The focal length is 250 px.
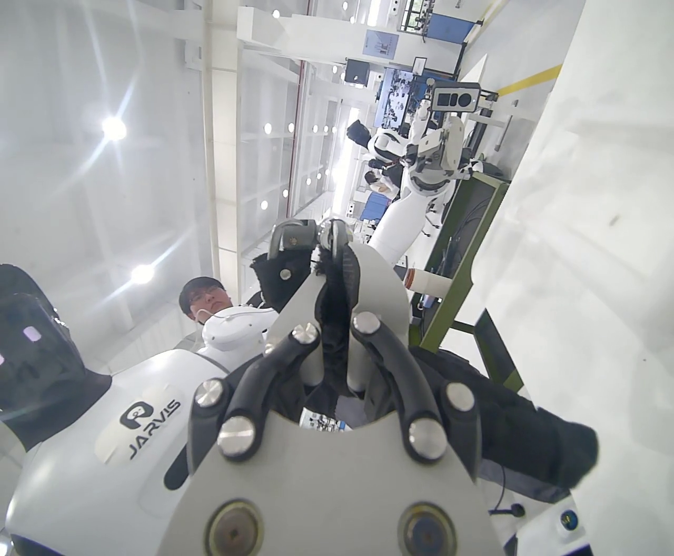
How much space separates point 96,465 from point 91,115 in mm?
3501

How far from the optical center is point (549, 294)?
32.8cm

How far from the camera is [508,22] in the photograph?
281.2 cm

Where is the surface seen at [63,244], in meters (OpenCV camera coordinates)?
(-2.825, -0.235, 2.430)

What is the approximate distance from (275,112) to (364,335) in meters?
5.704

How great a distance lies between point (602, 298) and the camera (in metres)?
0.250

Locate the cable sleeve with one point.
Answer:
(338, 337)

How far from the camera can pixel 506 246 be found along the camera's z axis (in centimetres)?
46.6

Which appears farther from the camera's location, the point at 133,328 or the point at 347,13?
the point at 347,13

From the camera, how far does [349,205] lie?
5.794 metres

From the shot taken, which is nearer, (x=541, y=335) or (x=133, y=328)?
(x=541, y=335)

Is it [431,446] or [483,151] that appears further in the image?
[483,151]

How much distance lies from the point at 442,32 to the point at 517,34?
2.175m

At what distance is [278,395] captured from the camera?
0.236 ft

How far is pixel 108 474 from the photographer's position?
9.22 inches

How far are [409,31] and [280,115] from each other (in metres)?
2.819

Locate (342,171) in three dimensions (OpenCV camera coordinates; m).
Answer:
(0.159, -2.174, 5.739)

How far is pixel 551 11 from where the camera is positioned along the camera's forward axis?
186.7 centimetres
